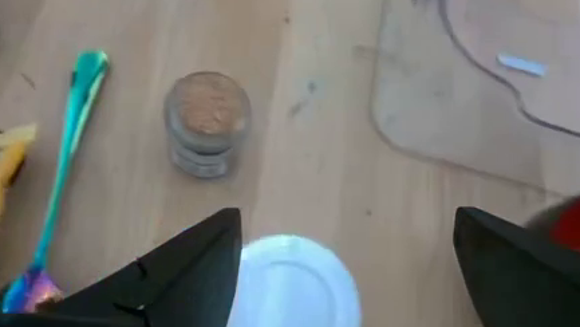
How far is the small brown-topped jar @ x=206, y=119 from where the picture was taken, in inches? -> 7.4
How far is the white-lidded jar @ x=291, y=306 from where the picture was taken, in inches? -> 4.9
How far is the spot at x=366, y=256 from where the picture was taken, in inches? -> 9.4
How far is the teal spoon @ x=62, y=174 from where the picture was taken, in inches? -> 8.4
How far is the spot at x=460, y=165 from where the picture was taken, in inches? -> 10.7
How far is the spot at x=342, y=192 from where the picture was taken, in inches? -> 9.8
